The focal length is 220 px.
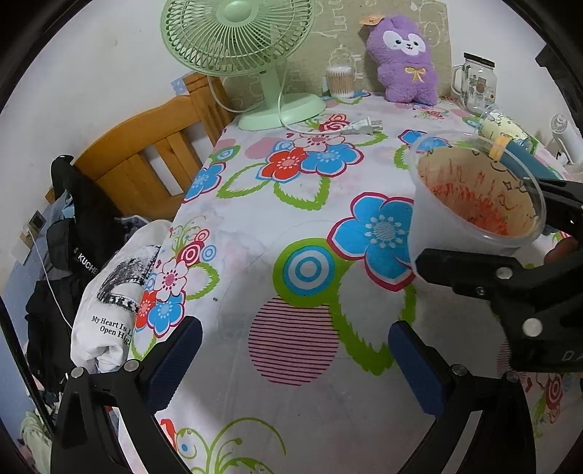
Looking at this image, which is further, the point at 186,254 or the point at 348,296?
the point at 186,254

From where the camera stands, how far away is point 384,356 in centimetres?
11.4

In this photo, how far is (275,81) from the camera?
32.2 centimetres

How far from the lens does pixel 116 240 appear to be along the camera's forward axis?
0.588m

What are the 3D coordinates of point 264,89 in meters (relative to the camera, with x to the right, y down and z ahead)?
(-0.055, -0.306, 0.331)

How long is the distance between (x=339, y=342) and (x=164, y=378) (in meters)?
0.098

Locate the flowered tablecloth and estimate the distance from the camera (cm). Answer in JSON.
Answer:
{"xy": [292, 226], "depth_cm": 19.0}

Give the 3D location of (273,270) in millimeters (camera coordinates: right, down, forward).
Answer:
(-15, 12, 168)

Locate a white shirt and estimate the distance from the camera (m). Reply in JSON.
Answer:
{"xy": [109, 292], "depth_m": 0.295}

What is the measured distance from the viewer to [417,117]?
28.7cm

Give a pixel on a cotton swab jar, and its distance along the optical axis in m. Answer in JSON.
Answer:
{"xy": [341, 82], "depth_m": 0.361}

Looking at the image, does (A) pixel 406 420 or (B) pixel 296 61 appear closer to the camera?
(A) pixel 406 420

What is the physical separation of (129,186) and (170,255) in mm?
603

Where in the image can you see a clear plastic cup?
[470, 190]

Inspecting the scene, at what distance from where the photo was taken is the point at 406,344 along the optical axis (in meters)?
0.090

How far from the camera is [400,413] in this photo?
0.091m

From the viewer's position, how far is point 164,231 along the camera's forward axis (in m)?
0.459

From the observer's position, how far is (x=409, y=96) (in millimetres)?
318

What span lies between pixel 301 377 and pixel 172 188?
2.301ft

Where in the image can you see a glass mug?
(477, 82)

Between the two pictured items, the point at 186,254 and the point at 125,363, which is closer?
the point at 125,363

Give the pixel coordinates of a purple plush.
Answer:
(405, 58)

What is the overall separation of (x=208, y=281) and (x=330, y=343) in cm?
10.9
